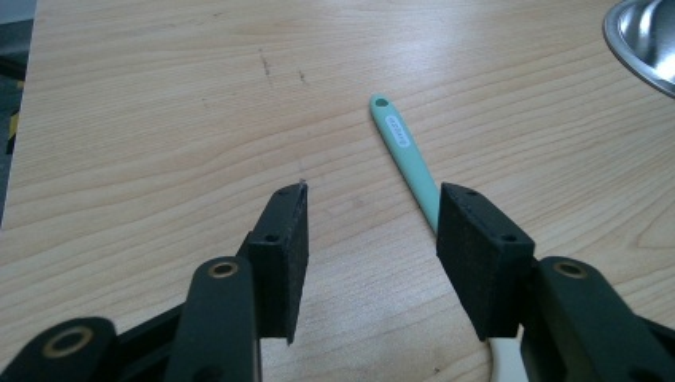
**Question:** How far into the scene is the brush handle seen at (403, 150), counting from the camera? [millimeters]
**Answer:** About 184mm.

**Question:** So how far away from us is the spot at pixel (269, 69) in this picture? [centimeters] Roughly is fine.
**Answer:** About 23cm.

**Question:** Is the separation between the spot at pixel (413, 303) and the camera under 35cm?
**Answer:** Yes.

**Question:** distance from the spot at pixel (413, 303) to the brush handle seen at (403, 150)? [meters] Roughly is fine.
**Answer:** About 0.08m.

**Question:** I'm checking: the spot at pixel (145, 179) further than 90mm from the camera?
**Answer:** Yes.

